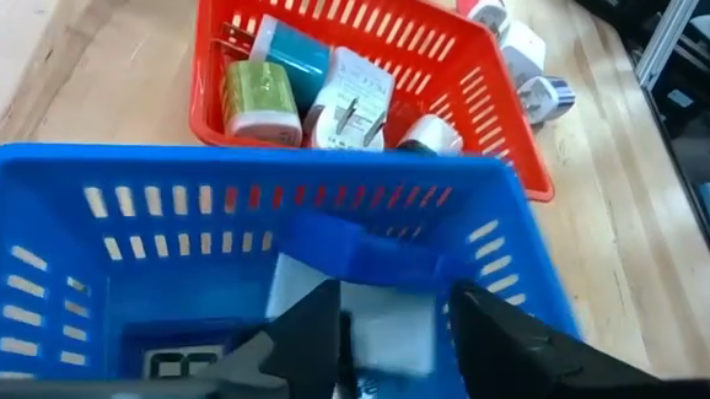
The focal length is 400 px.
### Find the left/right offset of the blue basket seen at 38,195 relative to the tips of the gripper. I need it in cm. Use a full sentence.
The left/right gap between the gripper fingers and the blue basket seen at 38,195 measures 8.9 cm left.

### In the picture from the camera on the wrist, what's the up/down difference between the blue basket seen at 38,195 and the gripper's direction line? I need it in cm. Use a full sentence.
In the end effector's frame, the blue basket seen at 38,195's up/down displacement from the approach line is 2.9 cm up.

